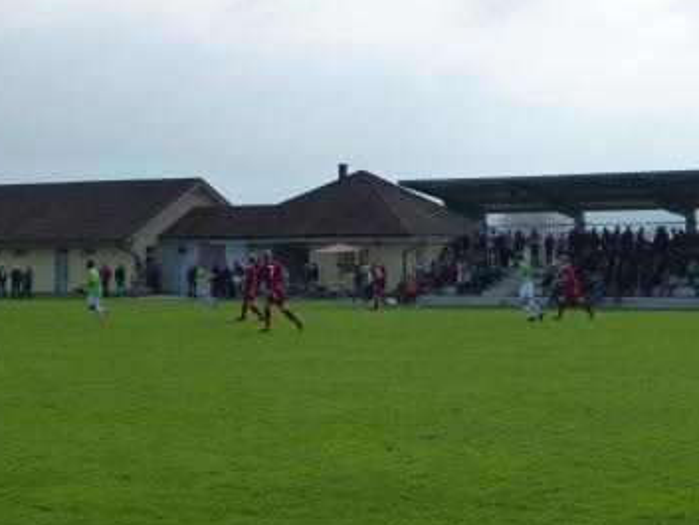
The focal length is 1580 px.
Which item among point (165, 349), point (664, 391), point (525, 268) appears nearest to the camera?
point (664, 391)

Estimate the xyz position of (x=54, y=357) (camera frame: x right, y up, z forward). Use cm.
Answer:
(-471, -152, 2557)

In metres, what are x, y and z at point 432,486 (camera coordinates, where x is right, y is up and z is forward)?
(0.57, -1.53, 10.79)

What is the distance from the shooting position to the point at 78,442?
44.5 feet

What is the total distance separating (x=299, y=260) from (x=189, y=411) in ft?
205

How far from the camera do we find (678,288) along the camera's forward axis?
55454mm

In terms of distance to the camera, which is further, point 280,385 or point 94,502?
point 280,385

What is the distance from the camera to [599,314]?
4637cm

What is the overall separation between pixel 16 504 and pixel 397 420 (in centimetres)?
540

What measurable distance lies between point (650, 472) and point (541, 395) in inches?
253

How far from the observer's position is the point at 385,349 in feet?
89.1

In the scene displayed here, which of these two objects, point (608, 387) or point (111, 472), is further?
point (608, 387)

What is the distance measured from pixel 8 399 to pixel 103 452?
5.25 metres

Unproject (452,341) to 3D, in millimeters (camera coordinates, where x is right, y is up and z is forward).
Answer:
(1946, -1498, 29792)

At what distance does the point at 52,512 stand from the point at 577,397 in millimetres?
8611

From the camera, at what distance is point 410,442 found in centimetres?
1327

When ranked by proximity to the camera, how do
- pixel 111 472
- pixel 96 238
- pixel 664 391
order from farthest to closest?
pixel 96 238
pixel 664 391
pixel 111 472

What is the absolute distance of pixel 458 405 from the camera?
652 inches

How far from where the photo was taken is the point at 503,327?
119 feet

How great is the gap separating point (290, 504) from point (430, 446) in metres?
3.04

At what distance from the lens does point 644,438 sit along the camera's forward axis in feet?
43.8

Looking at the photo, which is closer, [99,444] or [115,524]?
[115,524]

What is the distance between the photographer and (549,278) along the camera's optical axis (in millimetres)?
53976
